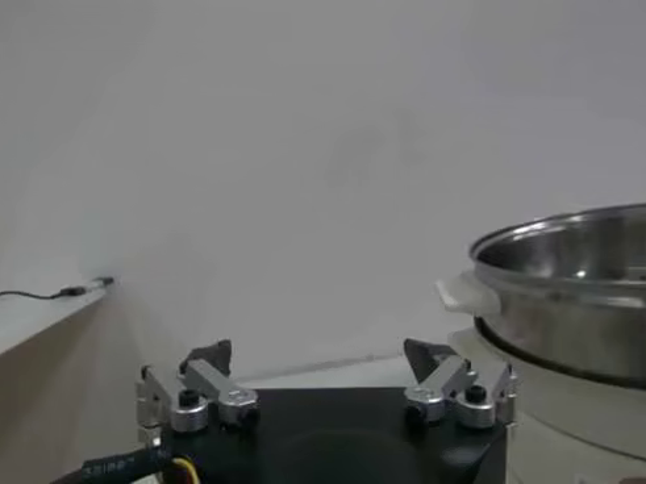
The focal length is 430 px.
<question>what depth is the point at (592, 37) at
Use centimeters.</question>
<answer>Approx. 66.9 cm</answer>
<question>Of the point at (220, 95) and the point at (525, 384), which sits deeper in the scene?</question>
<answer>The point at (220, 95)</answer>
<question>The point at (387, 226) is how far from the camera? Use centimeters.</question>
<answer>Approx. 70.2 cm</answer>
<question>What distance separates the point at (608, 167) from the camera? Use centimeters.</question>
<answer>Approx. 70.0 cm</answer>
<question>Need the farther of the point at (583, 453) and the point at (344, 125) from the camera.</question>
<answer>The point at (344, 125)</answer>
